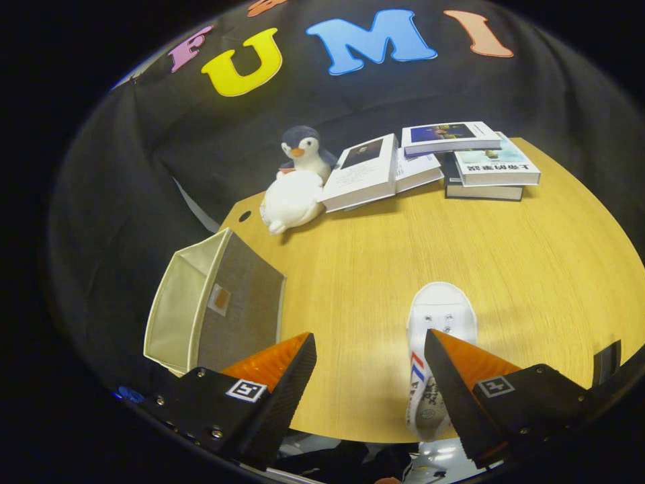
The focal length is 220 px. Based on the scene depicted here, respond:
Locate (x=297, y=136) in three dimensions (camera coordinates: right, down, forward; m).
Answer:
(-0.079, -0.310, 0.514)

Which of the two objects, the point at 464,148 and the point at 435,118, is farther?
the point at 435,118

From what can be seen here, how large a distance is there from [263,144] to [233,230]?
1.330 feet

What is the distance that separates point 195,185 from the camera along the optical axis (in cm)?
101.1

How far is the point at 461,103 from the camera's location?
0.491 m

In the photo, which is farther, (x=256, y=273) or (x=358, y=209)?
(x=358, y=209)

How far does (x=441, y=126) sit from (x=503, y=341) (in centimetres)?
62.0

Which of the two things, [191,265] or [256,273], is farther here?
[191,265]

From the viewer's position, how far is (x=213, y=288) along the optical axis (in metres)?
0.272

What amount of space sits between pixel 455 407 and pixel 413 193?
1.573 feet

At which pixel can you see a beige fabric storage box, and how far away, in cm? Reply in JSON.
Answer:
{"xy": [214, 305], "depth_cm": 26.2}

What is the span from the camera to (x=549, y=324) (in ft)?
0.516

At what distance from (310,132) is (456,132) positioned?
0.379 m

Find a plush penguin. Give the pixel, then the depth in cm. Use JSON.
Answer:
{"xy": [303, 144], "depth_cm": 51.7}

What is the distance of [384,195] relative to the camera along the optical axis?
42.0cm

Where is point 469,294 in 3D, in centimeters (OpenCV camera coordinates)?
(21.0, 8.8, 26.1)

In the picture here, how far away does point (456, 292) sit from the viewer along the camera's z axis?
232 mm

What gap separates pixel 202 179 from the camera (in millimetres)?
979

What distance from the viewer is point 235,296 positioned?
0.307 meters

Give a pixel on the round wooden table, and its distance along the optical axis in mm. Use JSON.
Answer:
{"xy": [503, 269], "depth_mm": 253}
